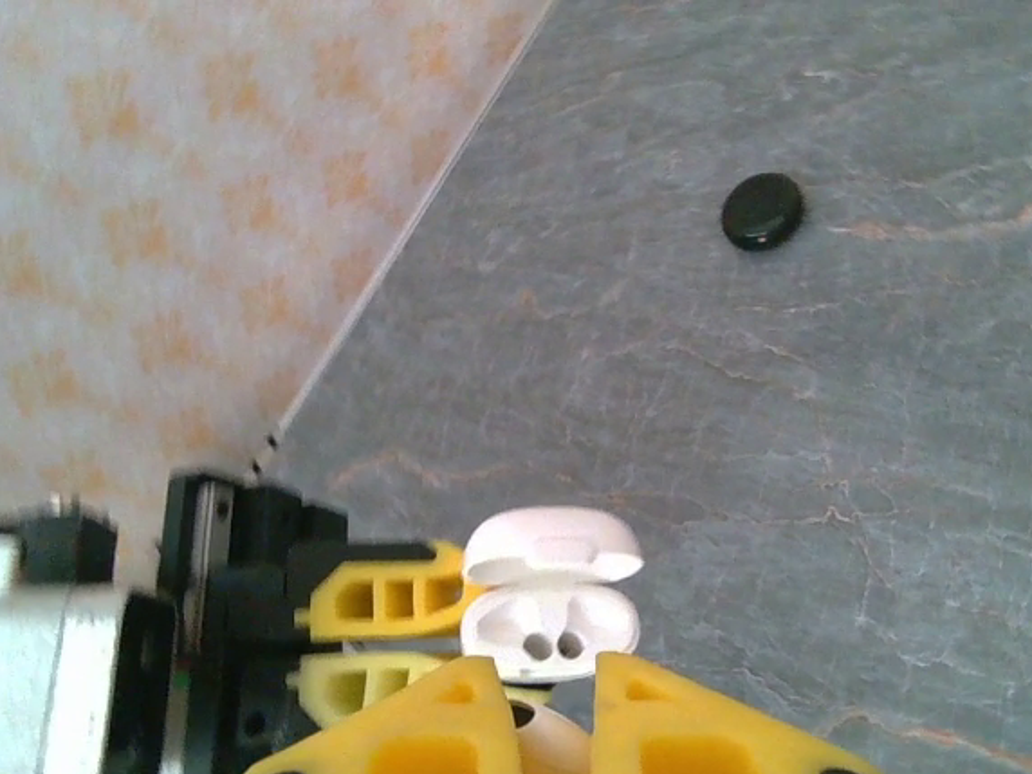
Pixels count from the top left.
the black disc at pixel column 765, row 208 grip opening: 4.8 centimetres
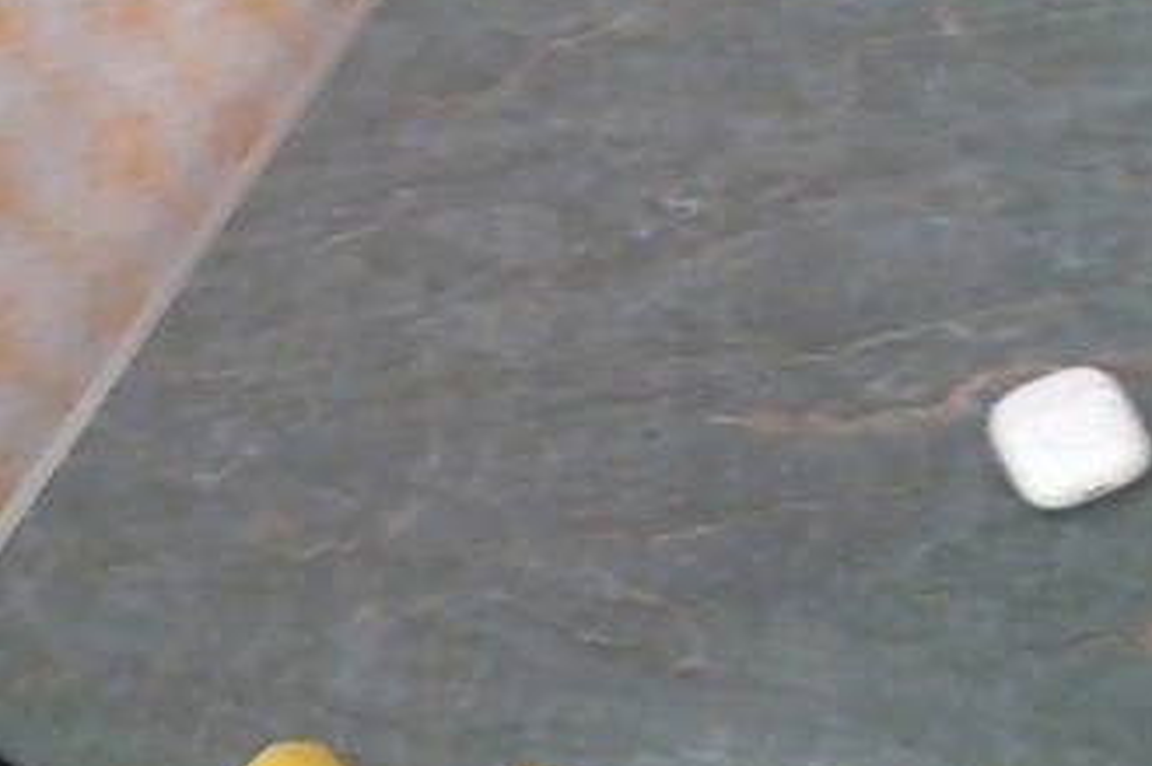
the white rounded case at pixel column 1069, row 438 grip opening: 4.7 centimetres
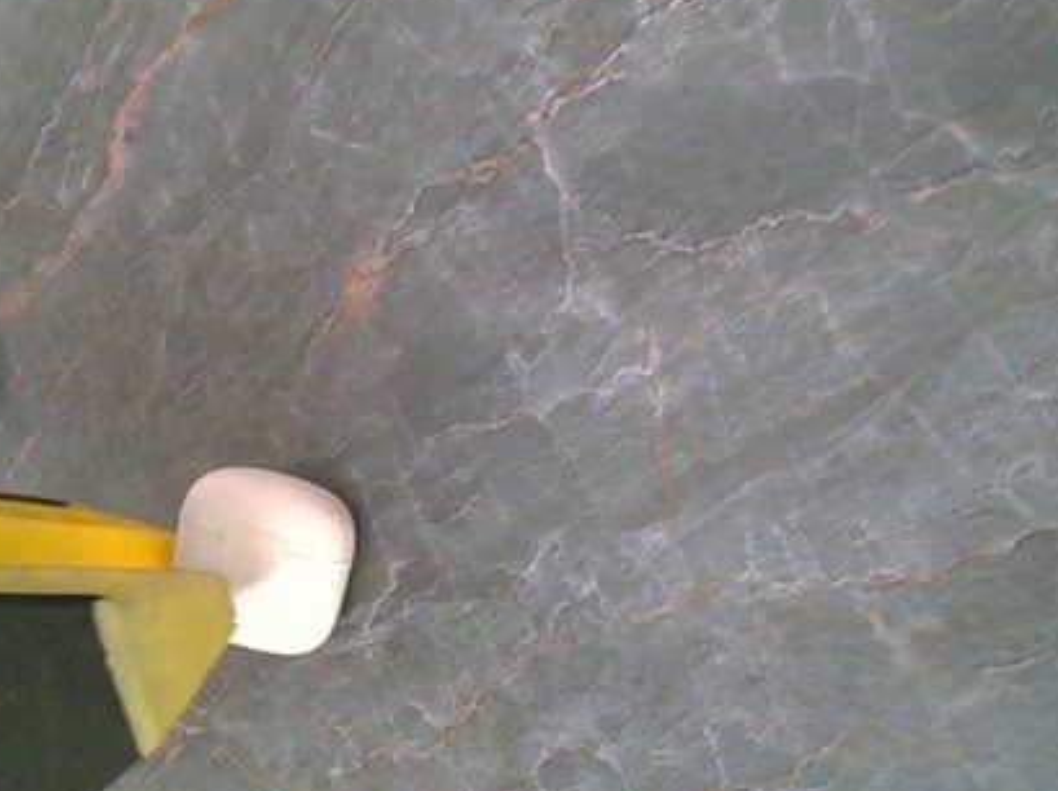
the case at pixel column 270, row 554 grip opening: 4.6 centimetres
